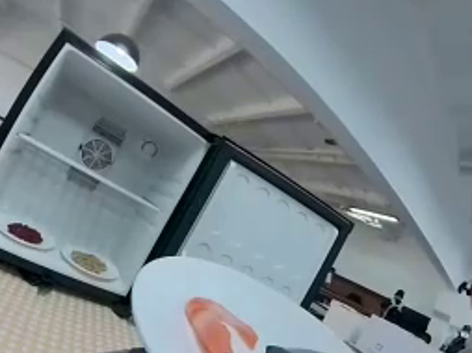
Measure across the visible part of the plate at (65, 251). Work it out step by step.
Physical size: about 14.9 cm
Edge pixels: (61, 248), (116, 276)
Size in the image = sqrt((116 - 61)^2 + (276 - 248)^2) = 62 px
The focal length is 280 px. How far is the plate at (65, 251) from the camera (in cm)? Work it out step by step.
Depth = focal length * physical size / size in the image = 280 * 14.9 / 62 = 67.3 cm
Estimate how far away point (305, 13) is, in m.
1.575
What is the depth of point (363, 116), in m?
1.979
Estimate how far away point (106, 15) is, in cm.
364.4
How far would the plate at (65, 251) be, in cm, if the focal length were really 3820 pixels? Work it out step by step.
Depth = focal length * physical size / size in the image = 3820 * 14.9 / 62 = 918.0 cm
